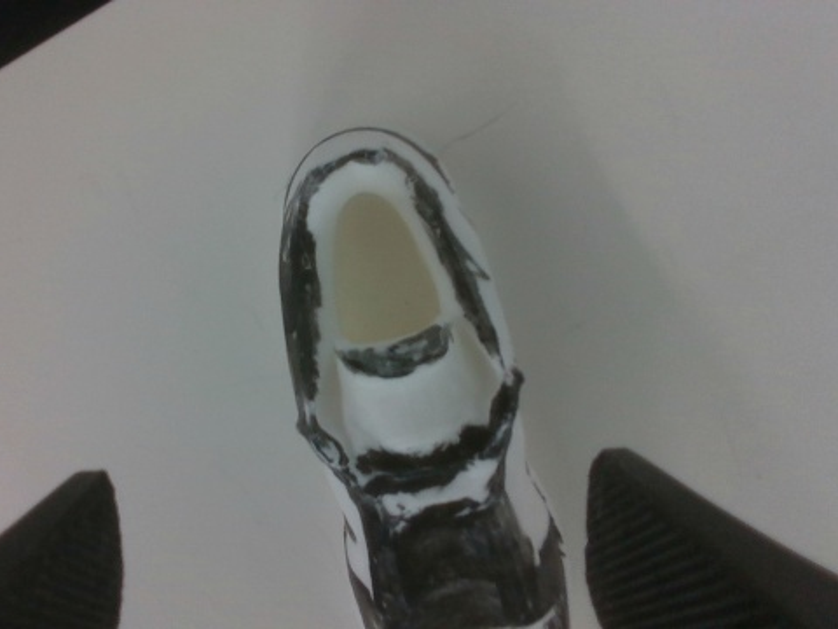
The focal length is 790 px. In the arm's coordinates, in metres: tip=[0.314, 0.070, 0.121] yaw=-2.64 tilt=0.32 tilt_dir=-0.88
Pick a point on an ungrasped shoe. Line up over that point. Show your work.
Ungrasped shoe: at (409, 366)
Where the gripper would land: (373, 450)
Error right in the picture ≈ 0.007 m
Error up in the picture ≈ 0.018 m
Picture right, in the arm's axes = (cos(yaw), sin(yaw)) = (cos(-2.64), sin(-2.64)) = (-0.877, -0.481)
Picture up, in the arm's axes = (-sin(yaw), cos(yaw)) = (0.481, -0.877)
Move = error right × picture right + error up × picture up = 0.007 × (-0.877, -0.481) + 0.018 × (0.481, -0.877) = (0.003, -0.019) m
New position = tip + move = (0.314, 0.070) + (0.003, -0.019) = (0.317, 0.051) m
Length of the move = √(0.003² + (-0.019)²) = 0.019 m
Lined up before the move (within 0.02 m)? 0.019 < 0.02, so yes
